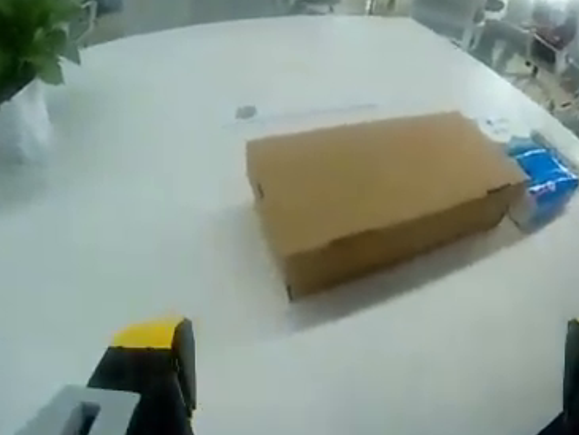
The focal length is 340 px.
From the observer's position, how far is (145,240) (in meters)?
0.390

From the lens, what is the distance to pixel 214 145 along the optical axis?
50.8 centimetres

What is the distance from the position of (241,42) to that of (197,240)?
0.639 metres

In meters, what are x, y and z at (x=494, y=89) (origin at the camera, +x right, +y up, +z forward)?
(0.489, 0.311, 0.666)

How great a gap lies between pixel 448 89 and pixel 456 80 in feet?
0.249

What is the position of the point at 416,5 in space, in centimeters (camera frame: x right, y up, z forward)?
(99.1, 179.8, 229.2)

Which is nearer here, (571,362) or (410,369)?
(571,362)

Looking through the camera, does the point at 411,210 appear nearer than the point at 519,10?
Yes

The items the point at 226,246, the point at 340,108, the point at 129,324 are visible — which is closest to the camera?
the point at 129,324

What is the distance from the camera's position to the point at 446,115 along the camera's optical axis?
0.394 meters

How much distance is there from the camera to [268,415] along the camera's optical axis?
26.2 cm

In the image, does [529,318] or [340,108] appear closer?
[529,318]

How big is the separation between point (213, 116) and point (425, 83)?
467mm

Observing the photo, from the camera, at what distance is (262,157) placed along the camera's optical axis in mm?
338

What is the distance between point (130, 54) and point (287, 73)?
491mm

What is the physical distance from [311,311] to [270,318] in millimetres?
42

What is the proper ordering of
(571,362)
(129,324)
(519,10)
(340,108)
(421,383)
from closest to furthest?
(571,362)
(421,383)
(129,324)
(340,108)
(519,10)

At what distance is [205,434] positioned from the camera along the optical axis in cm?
24.9

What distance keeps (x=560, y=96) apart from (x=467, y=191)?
270.8cm

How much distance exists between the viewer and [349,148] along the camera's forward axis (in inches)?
13.55

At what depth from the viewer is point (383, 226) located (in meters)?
0.284

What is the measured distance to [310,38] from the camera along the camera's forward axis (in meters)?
0.828

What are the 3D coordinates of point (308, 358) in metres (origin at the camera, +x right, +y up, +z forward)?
(0.012, -0.132, 0.298)
